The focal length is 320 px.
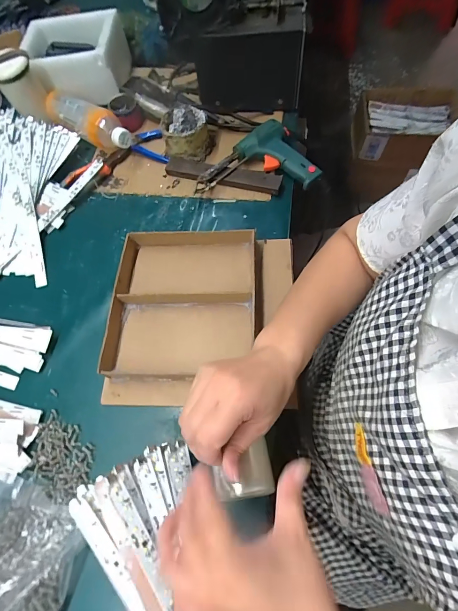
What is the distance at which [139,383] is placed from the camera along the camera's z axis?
43.2 centimetres

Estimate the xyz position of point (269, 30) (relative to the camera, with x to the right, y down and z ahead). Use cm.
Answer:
(6.2, -41.8, 48.7)

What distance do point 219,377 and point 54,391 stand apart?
0.29 metres

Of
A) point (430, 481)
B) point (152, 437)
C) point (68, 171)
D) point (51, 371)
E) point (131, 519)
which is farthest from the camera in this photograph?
point (68, 171)

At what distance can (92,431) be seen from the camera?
41.2cm

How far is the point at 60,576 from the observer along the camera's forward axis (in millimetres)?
342

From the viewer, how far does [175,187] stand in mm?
571

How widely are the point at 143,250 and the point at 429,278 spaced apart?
40.8 cm

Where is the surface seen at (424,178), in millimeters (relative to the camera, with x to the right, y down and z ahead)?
(160, -105, 263)

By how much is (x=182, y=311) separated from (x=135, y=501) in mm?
239

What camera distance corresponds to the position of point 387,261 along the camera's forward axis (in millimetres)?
328

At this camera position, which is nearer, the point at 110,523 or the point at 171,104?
the point at 110,523

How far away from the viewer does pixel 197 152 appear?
1.859 feet

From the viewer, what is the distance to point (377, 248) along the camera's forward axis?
1.095ft

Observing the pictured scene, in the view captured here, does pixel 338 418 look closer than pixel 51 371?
Yes

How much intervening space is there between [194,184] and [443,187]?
1.344ft

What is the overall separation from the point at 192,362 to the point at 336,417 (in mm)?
196

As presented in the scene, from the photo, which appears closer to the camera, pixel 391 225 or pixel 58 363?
pixel 391 225

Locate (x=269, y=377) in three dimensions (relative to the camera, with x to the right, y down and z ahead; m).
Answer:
(0.035, 0.062, 0.275)

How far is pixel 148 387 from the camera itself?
16.88 inches

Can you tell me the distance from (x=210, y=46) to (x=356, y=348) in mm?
542

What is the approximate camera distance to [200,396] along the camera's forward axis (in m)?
0.27

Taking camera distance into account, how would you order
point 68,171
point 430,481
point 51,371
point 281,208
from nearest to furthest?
point 430,481 < point 51,371 < point 281,208 < point 68,171
